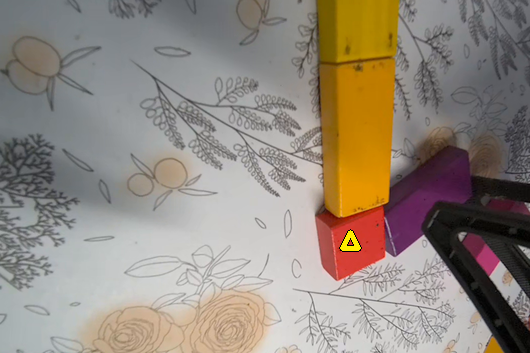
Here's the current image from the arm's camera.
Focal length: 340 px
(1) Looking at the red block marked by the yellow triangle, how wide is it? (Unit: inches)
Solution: Around 1.3 in across.
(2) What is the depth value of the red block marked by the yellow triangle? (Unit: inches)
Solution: That's 6.3 in.
